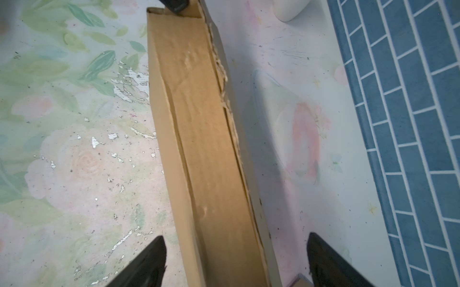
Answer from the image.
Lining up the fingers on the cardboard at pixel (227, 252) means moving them 0.3 centimetres left and 2.5 centimetres down.
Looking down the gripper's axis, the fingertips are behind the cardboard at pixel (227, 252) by 1.1 centimetres.
